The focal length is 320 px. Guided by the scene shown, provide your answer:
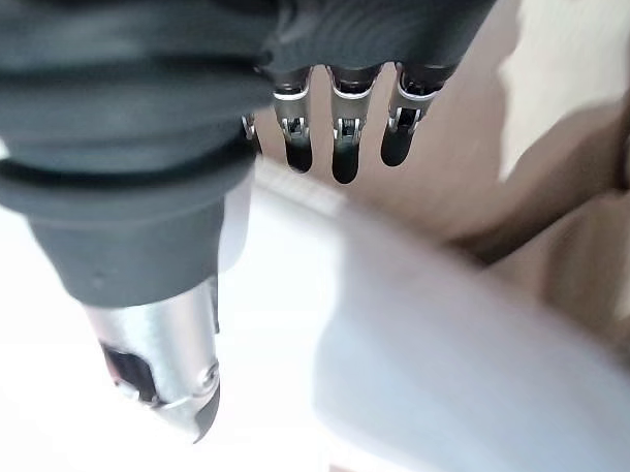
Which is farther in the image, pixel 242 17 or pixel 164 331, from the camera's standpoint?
pixel 164 331

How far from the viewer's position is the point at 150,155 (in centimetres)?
5.1

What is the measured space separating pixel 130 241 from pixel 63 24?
3.3 centimetres

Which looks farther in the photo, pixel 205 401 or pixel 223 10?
pixel 205 401

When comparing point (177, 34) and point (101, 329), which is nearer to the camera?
point (177, 34)

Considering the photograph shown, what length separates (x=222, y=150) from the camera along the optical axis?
60 millimetres

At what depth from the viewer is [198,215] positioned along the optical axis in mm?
62

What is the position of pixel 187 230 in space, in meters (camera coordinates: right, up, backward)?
(-0.025, 0.001, -0.063)

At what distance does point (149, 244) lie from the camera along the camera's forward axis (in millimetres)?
60

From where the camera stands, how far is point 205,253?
6.8 centimetres

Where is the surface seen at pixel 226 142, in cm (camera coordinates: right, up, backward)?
(-1.6, 1.7, -6.1)

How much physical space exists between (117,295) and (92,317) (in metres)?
0.011

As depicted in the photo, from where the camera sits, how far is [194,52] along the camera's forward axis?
4.8 centimetres

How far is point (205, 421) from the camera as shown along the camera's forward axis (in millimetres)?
91

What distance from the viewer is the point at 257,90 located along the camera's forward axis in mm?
59

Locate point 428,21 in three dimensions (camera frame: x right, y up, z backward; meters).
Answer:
(0.022, 0.042, -0.068)

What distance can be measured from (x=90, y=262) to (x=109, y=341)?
0.022 meters

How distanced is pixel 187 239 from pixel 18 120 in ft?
0.099

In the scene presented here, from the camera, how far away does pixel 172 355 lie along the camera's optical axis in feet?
0.243
